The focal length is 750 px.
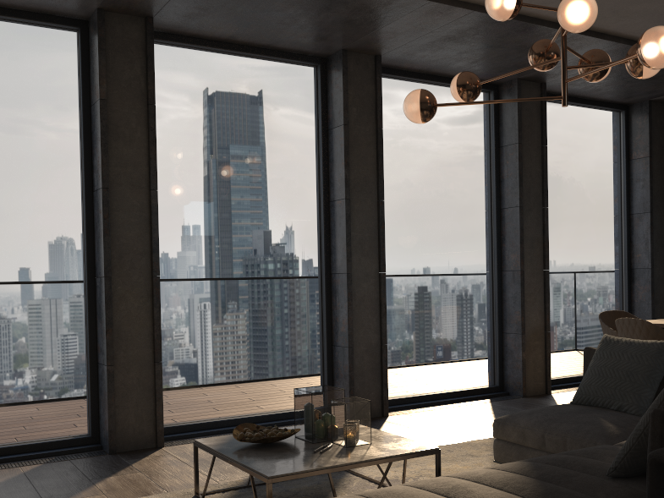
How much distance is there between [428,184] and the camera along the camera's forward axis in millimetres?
6860

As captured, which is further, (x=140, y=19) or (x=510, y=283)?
(x=510, y=283)

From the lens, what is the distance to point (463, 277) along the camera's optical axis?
23.0ft

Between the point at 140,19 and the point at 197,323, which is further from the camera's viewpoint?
the point at 197,323

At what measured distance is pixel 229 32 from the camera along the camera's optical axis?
18.6 ft

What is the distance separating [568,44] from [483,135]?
1353mm

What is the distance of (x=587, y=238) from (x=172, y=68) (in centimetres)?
465

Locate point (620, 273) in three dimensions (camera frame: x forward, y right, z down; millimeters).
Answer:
(8141, 3174, 270)

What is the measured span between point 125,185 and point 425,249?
2808 millimetres

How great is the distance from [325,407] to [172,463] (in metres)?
1.46

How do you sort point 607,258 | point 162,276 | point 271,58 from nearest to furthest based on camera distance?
1. point 162,276
2. point 271,58
3. point 607,258

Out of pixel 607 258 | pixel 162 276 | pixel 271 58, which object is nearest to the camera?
pixel 162 276

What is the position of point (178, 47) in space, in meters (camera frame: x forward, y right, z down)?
(5.73, -1.15, -1.50)

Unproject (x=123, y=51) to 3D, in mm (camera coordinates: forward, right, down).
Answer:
(5248, -1430, -1352)

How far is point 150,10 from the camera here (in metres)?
5.21

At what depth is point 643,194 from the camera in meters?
8.05

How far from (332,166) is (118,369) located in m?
2.38

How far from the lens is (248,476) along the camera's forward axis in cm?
436

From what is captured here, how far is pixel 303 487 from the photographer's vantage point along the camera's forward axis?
13.2 feet

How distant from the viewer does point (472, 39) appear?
5.91 m

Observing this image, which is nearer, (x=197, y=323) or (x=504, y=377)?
(x=197, y=323)

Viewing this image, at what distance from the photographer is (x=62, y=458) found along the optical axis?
4.93m

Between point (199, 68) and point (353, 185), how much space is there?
59.1 inches
